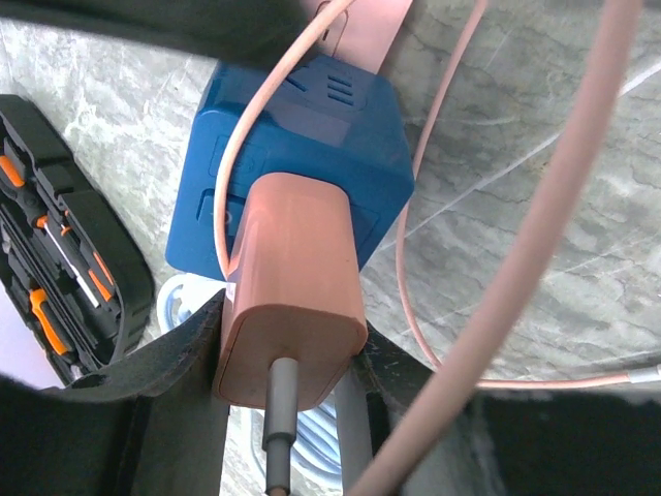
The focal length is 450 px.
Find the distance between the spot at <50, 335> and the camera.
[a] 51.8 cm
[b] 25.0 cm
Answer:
a
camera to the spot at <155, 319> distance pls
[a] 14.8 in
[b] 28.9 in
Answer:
a
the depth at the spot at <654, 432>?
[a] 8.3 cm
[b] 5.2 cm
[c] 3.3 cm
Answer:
c
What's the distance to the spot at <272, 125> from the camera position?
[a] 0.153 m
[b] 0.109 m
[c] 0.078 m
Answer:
b
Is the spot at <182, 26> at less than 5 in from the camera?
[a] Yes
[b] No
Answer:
a
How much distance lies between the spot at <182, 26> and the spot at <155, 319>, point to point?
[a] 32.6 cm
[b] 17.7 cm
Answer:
a
